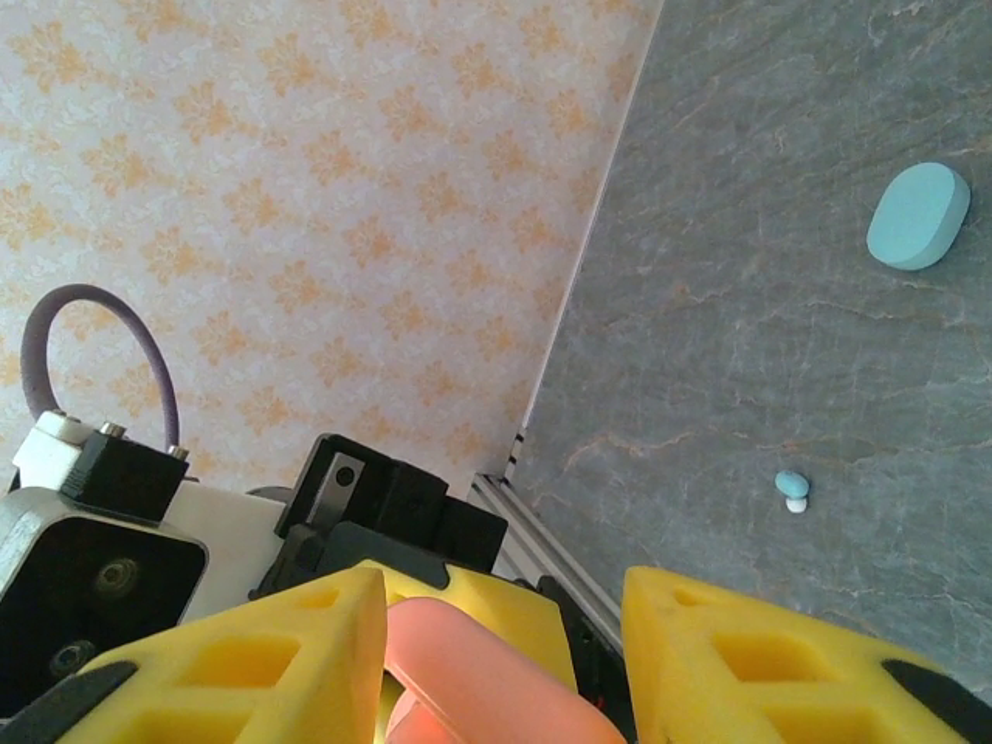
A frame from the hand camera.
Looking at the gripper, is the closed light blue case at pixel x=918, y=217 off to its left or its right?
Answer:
The answer is right.
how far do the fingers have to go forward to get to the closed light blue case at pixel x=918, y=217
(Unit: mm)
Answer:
Approximately 275 mm.
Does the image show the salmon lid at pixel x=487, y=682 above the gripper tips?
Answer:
No.
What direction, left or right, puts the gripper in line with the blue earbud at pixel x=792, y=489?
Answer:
From what I can see, right.
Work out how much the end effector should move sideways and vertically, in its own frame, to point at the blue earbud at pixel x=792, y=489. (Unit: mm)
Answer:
The sideways and vertical offset from the gripper's axis to the blue earbud at pixel x=792, y=489 is 188 mm to the right and 169 mm down.
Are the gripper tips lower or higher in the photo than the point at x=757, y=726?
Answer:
In the photo, the gripper tips appear higher than the point at x=757, y=726.
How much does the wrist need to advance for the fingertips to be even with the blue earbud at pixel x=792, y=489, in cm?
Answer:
About 24.8 cm.
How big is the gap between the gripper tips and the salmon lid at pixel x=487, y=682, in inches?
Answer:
About 0.5 in from the salmon lid at pixel x=487, y=682.
